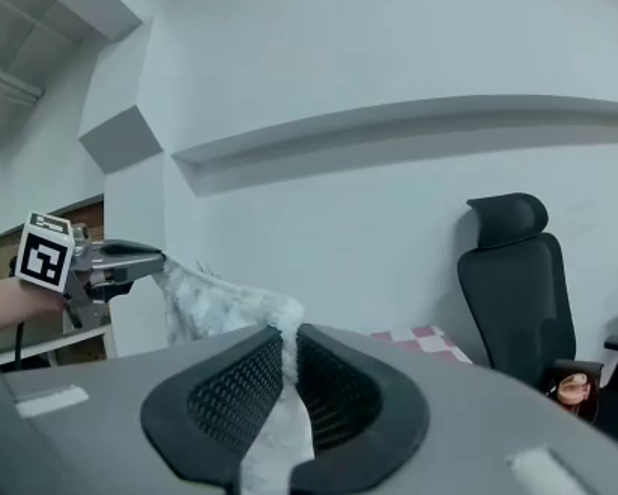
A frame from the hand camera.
**Question:** Camera-to-spot at pixel (x=496, y=242) range?
**Answer:** It's roughly 0.609 metres from the lens.

**Question:** What's the straight distance from the spot at pixel (x=369, y=203) over to the spot at pixel (x=121, y=110)?
**Answer:** Somewhere around 0.984 metres.

**Question:** is the camera less than 0.04 metres away from the spot at pixel (x=274, y=325)
True or false?
**Answer:** False

**Question:** Determine whether the spot at pixel (x=427, y=217) is positioned at a distance of less than 1.5 metres from the camera. True or false?
**Answer:** True

**Question:** Which of the spot at pixel (x=223, y=414) and the spot at pixel (x=369, y=203) is at the greater distance from the camera?
**Answer:** The spot at pixel (x=369, y=203), I'd say.

**Question:** What's the as-the-crow-flies distance from the spot at pixel (x=316, y=57) to the spot at pixel (x=274, y=325)?
**Answer:** It comes to 0.865 metres.

**Question:** What's the depth of the spot at pixel (x=121, y=110) in this frame?
**Answer:** Looks like 0.569 metres.

